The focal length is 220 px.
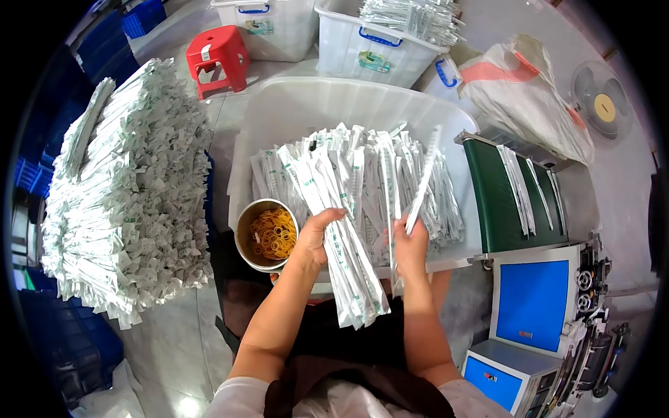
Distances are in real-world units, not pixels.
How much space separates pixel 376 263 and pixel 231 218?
0.338 metres

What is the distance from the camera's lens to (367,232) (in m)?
0.489

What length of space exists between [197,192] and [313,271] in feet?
1.497

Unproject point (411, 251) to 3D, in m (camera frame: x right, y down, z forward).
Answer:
(0.112, 0.045, 0.321)

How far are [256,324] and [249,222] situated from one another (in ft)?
0.752

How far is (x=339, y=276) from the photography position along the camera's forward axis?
1.084ft

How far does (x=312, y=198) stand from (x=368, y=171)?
226 mm

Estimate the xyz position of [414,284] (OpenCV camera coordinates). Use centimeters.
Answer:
(11.8, 9.7, 31.0)

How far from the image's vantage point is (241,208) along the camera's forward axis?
41.9 cm

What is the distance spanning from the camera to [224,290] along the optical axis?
370 millimetres

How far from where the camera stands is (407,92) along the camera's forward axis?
51.9 cm

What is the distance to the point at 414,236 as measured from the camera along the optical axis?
33.1 cm

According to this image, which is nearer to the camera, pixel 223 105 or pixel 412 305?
pixel 412 305

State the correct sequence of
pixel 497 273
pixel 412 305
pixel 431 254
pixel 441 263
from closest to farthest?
pixel 412 305 < pixel 441 263 < pixel 431 254 < pixel 497 273

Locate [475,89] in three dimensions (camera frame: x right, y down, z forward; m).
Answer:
(0.533, -0.524, 0.590)

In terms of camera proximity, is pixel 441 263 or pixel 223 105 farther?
pixel 223 105

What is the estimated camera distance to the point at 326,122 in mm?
680

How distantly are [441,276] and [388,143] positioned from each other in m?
0.338

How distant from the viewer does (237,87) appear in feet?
2.785

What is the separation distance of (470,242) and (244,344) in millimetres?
693

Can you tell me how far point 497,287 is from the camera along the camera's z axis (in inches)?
30.29

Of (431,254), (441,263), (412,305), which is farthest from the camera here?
(431,254)

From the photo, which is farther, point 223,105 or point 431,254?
point 223,105
